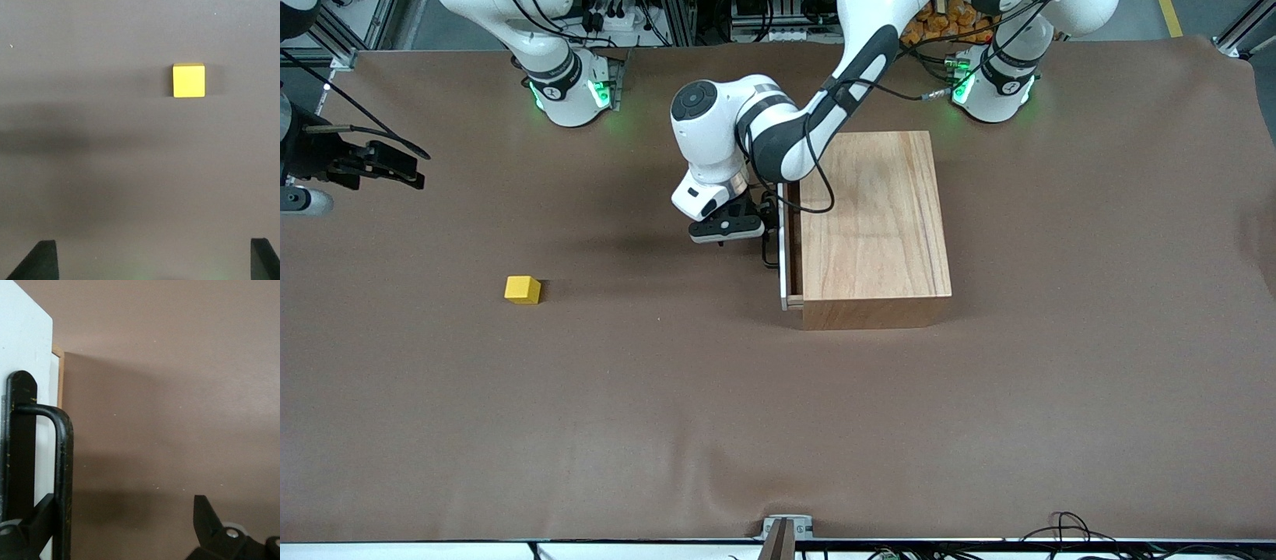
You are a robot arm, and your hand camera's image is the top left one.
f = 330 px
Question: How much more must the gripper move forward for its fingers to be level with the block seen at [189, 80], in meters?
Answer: 0.369 meters

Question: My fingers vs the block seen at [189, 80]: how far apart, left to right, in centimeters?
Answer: 3.6 centimeters to the right

